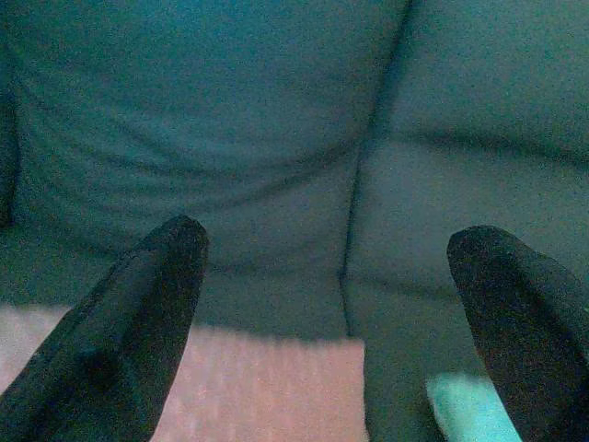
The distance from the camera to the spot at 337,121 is 50.4 centimeters.
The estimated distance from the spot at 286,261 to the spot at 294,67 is 26.3 centimeters.
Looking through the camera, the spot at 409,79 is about 50.8 centimeters away.
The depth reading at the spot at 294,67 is 44.2 centimeters.
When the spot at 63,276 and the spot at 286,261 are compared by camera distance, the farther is the spot at 286,261.
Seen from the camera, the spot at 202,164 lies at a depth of 46.9 centimeters.
